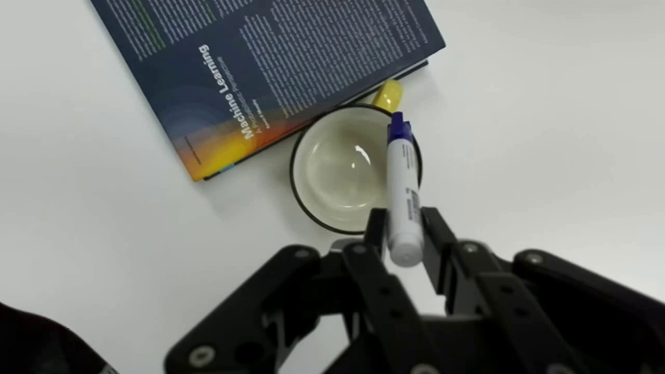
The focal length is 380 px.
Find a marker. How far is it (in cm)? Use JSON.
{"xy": [405, 227], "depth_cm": 15.0}
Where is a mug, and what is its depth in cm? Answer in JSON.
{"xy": [338, 156], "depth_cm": 35.8}
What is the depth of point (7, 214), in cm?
35.1
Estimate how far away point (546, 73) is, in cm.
36.4
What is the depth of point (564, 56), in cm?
36.4
